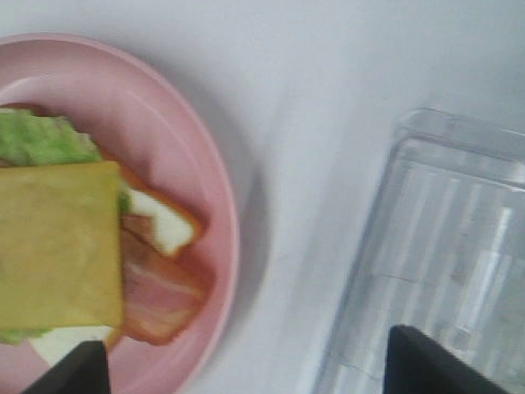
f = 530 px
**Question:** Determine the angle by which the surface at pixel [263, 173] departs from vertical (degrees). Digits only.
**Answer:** 90

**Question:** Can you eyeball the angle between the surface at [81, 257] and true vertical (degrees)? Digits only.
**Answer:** 87

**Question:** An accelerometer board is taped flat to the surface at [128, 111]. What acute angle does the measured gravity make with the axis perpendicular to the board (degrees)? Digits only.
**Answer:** 13

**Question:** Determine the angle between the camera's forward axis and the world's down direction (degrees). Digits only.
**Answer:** 6

